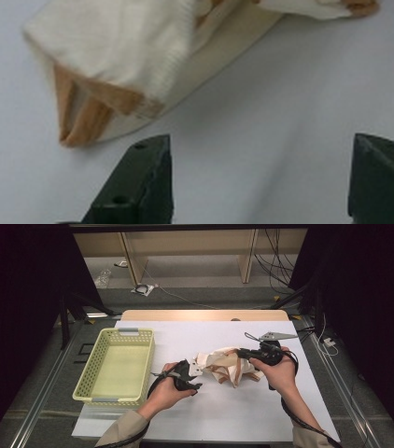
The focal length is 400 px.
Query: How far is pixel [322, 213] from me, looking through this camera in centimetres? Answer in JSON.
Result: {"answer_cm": 13.5}
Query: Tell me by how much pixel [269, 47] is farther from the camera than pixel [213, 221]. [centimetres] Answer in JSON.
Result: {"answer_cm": 2.2}
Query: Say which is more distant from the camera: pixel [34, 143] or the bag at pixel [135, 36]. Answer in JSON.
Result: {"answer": "pixel [34, 143]"}
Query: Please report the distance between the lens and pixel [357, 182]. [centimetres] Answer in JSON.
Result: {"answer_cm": 9.4}
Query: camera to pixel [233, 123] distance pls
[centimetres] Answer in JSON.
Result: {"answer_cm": 15.9}
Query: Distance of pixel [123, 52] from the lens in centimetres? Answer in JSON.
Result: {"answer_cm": 13.2}
